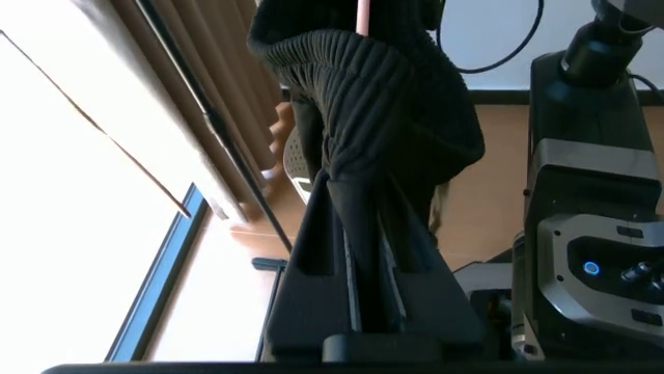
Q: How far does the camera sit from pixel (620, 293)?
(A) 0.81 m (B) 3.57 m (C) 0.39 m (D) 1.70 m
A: (C)
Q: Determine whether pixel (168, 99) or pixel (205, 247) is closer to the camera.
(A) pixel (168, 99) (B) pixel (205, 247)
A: (A)
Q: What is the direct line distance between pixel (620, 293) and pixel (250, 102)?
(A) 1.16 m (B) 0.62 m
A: (A)
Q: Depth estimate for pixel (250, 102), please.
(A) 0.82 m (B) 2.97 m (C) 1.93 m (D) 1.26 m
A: (D)
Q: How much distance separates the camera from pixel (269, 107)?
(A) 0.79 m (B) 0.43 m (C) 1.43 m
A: (C)
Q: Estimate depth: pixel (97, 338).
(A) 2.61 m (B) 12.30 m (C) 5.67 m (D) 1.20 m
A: (D)
